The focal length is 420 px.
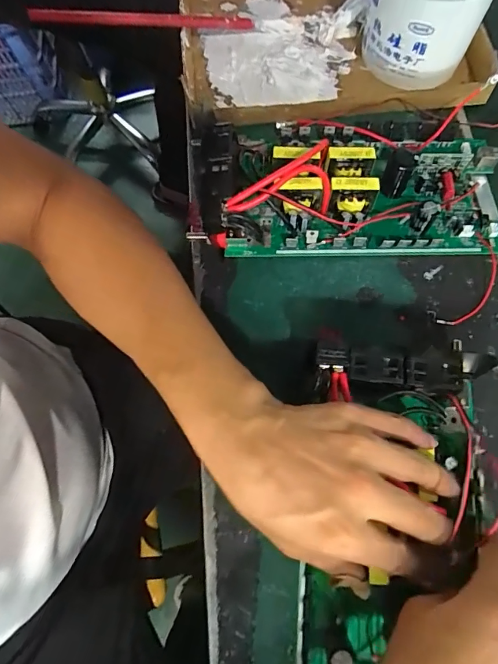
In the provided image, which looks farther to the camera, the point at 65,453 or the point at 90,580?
the point at 90,580

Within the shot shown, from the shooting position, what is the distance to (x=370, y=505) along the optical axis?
8.66 inches

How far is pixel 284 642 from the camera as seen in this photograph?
0.941 ft

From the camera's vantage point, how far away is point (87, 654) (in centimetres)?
48.0

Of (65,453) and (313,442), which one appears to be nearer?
(313,442)

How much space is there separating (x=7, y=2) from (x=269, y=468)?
102.7cm

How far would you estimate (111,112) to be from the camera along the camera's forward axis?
121.7 centimetres

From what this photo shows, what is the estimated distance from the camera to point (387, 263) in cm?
36.5

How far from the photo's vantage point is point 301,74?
0.43m

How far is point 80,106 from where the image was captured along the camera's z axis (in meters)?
1.23

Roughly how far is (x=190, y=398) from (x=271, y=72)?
0.36m

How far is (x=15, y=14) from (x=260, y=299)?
2.882 feet

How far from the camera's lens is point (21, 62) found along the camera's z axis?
1164 millimetres

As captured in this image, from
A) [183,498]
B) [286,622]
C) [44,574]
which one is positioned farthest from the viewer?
[183,498]

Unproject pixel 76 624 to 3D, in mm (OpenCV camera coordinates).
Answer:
(-185, 321, 495)

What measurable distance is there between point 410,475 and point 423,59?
38.4 centimetres

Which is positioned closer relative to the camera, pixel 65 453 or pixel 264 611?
pixel 264 611

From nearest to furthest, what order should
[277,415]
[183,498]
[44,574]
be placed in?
[277,415]
[44,574]
[183,498]

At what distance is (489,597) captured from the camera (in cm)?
20.2

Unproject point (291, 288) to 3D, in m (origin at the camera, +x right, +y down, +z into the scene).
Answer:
(0.041, -0.040, 0.370)

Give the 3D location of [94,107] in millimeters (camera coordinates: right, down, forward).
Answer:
(-430, -641, 1221)

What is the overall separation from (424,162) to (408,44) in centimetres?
11.5

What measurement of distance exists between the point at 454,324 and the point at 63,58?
123.8 centimetres
